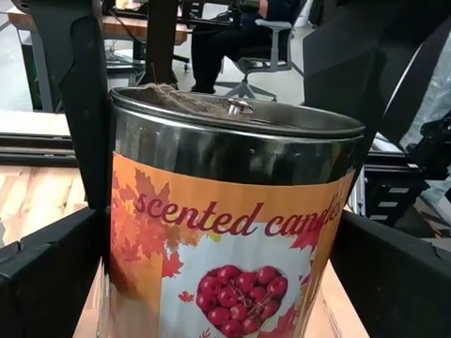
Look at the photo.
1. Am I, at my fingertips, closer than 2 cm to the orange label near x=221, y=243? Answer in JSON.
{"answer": false}
